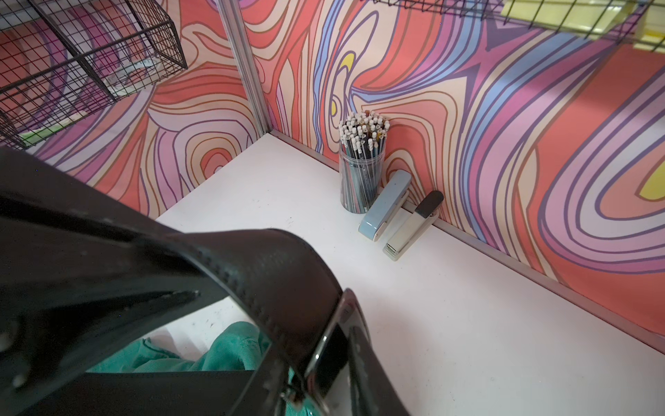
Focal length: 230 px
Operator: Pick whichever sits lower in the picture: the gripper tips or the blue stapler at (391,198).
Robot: the gripper tips
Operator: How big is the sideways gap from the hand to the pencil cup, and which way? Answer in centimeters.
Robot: right by 6.6
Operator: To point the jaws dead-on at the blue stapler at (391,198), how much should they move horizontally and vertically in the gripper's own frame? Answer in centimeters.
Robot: right by 13.8, down by 10.7
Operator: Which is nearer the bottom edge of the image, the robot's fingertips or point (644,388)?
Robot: point (644,388)
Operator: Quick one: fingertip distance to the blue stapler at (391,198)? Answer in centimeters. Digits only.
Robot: 40.7
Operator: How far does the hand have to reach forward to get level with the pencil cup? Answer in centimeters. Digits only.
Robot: 35.3
